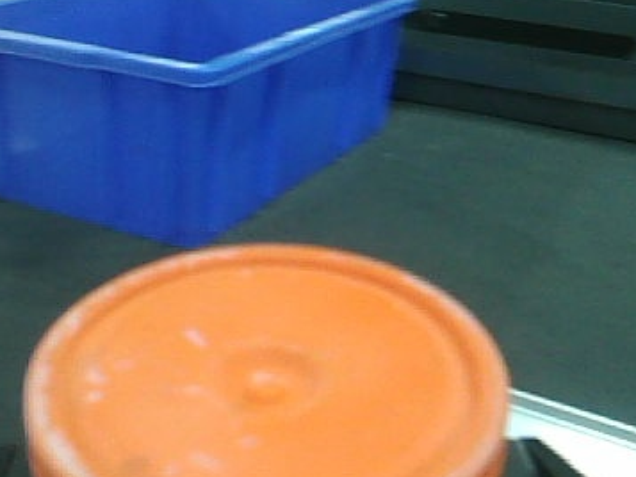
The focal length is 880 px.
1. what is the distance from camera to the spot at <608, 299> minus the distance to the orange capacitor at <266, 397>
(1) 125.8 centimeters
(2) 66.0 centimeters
(2) 66.0 centimeters
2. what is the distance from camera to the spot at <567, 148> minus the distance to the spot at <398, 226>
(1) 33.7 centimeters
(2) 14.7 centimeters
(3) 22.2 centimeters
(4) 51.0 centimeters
(3) 22.2 centimeters
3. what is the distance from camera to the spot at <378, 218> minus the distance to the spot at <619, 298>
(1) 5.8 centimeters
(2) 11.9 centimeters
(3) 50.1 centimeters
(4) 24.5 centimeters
(2) 11.9 centimeters
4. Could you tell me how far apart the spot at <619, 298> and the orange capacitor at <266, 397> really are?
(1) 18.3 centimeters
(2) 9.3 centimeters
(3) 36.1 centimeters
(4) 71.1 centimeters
(4) 71.1 centimeters
